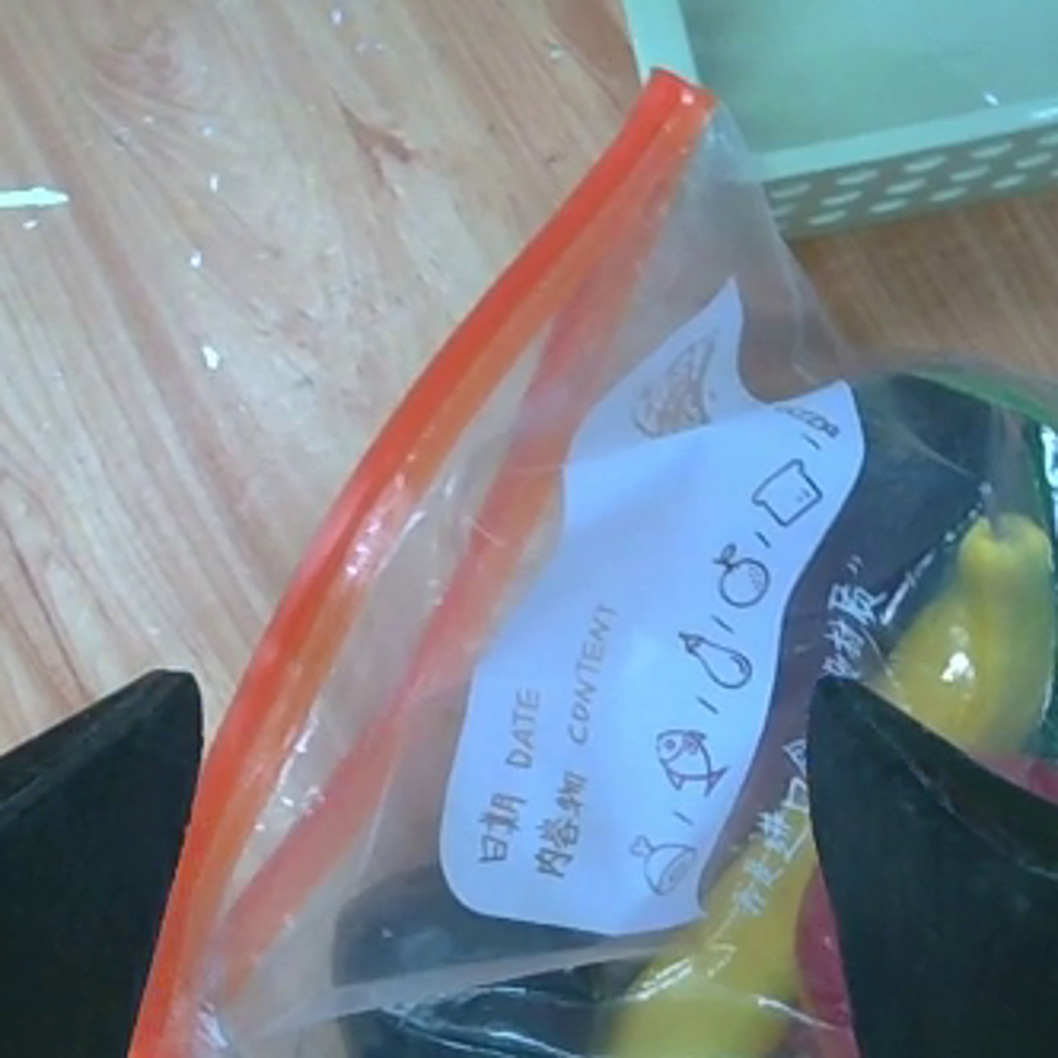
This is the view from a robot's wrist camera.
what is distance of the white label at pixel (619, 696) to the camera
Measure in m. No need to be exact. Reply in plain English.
From the viewpoint of this photo, the white label at pixel (619, 696) is 0.21 metres away.
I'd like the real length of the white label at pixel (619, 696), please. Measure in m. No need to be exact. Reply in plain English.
Tip to tip, the white label at pixel (619, 696) measures about 0.11 metres.
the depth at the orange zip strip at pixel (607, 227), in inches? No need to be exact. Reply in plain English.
Relative to the camera, the orange zip strip at pixel (607, 227) sits at a depth of 8 inches.
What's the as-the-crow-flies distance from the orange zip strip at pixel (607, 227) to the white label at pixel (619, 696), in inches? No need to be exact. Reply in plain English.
Going straight from the orange zip strip at pixel (607, 227) to the white label at pixel (619, 696) covers 3 inches.
